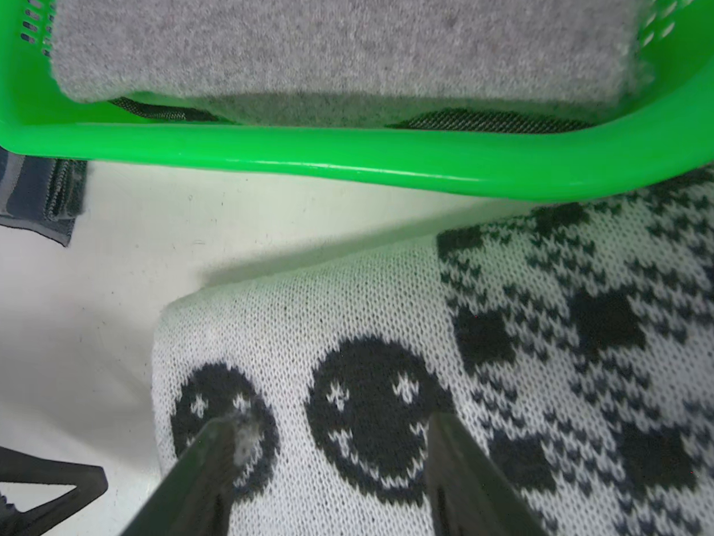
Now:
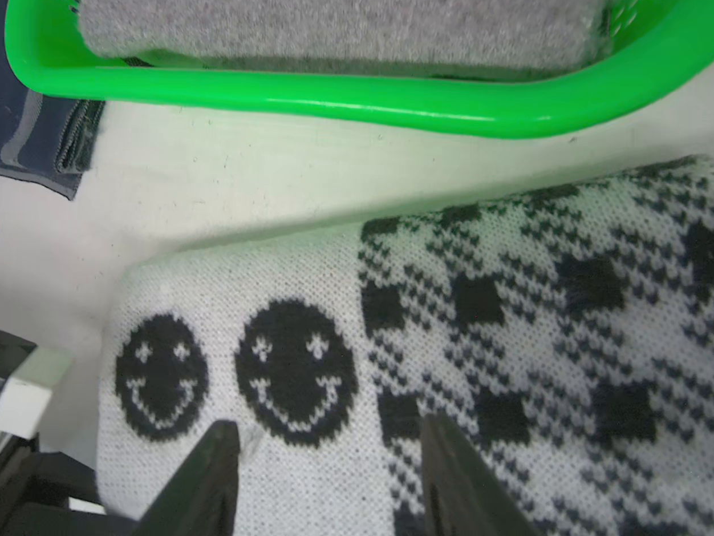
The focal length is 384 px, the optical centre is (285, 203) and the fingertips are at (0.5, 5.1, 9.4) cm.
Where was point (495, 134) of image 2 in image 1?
[523, 198]
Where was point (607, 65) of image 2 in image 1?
[650, 118]
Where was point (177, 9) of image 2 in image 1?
[155, 49]
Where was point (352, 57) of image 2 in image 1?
[350, 92]
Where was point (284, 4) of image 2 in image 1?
[271, 36]
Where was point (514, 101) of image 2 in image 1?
[540, 160]
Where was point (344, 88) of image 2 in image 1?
[341, 145]
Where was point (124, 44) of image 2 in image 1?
[102, 89]
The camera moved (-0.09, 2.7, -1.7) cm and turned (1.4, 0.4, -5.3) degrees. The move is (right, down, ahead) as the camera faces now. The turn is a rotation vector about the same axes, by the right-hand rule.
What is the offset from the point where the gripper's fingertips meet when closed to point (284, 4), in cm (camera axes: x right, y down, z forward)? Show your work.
Same point in image 1: (271, 36)
Lens distortion: small
Without the rotation = (271, 36) rotated by (-1.4, -0.4, 5.3) degrees = (283, 46)
Parallax in y = 46 - 4 = 42 px
Pixels from centre = 46 - 203 = -157 px
Depth = (focal length × move down - pixels from centre × move ahead) / parallax = (384 × 2.7 - (-157) × (-1.7)) / 42 = (1036.8 - 266.9) / 42 = 769.9 / 42 = 18.3 cm
Right of the camera ≈ -0.1 cm
Down from the camera ≈ -8.9 cm
From the fingertips = (right, down, depth) - fingertips = (-0.1, -8.9, 18.3) - (0.5, 5.1, 9.4) = (-0.6, -14.0, 8.9) cm
Between the fingers? no
